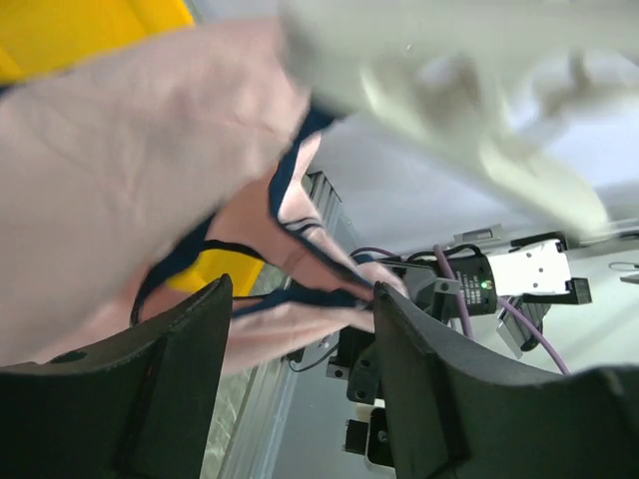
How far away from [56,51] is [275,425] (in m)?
0.510

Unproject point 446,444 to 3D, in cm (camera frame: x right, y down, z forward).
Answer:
(2.2, 3.4, 6.5)

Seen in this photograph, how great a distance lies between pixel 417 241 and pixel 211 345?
0.851m

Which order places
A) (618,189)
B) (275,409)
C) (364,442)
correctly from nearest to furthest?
(364,442) → (275,409) → (618,189)

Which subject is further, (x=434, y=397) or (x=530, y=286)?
(x=530, y=286)

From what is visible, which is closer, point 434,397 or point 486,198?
point 434,397

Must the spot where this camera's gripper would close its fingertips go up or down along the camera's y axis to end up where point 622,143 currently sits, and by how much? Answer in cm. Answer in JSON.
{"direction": "up", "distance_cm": 18.6}

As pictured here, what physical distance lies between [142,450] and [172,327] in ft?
0.088

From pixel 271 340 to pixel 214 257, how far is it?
0.316 m

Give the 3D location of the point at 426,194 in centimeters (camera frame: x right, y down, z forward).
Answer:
(22.6, -10.0, 81.4)

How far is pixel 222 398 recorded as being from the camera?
0.474 meters

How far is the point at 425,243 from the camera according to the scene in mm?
926

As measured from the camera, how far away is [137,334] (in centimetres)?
9.0

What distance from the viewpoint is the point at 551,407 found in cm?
4.2

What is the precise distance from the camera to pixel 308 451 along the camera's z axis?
605mm

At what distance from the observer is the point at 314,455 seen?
617 millimetres

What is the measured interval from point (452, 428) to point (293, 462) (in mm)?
588

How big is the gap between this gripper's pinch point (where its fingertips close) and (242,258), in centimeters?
35.7

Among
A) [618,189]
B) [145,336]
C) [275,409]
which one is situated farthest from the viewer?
[618,189]

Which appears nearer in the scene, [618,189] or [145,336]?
[145,336]

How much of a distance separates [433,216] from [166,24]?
2.036 ft

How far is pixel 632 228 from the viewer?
2.467 feet

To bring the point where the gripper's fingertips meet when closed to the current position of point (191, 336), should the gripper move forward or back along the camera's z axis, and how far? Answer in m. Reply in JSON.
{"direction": "back", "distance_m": 0.047}

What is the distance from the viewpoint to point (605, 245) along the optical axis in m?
0.782

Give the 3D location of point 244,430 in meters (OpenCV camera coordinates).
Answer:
(-0.094, 0.240, 0.493)

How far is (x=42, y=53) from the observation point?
0.360 meters

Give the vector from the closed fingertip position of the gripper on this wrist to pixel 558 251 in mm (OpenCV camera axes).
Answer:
(283, -6, 296)
